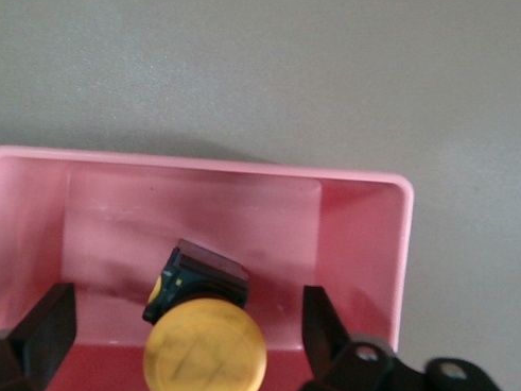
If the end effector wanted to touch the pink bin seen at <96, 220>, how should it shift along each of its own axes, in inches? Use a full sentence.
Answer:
My fingers reach the pink bin seen at <96, 220> once I move 1.9 inches left, 0.8 inches up and 1.5 inches forward.
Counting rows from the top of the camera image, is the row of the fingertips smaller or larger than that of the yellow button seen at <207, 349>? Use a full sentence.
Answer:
The row number is smaller for the fingertips.
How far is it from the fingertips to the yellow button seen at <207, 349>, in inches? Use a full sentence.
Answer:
The yellow button seen at <207, 349> lies roughly 1.5 inches from the fingertips.
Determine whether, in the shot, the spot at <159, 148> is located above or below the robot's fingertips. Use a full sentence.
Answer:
In the shot, the spot at <159, 148> is above the robot's fingertips.
